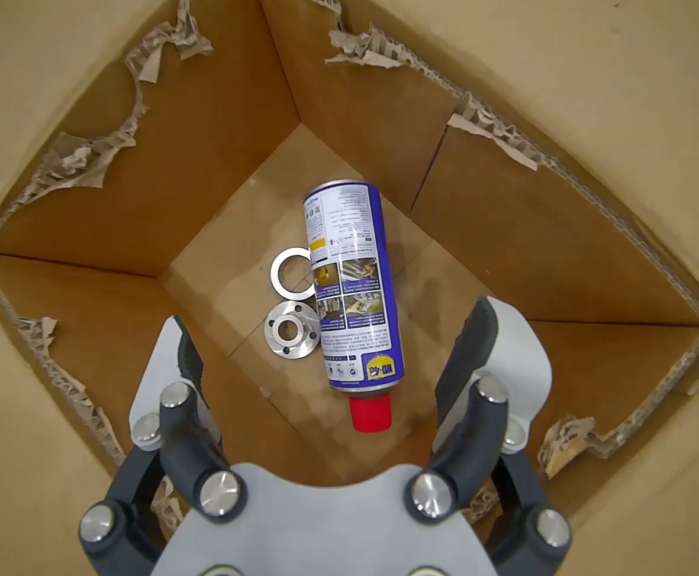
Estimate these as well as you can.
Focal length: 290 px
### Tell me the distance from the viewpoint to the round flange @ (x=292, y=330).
It's 27.7 cm away.

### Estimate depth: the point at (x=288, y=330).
Close to 27.7 cm.

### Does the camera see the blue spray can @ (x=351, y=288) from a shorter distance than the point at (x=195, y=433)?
no

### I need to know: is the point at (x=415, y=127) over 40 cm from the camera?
no

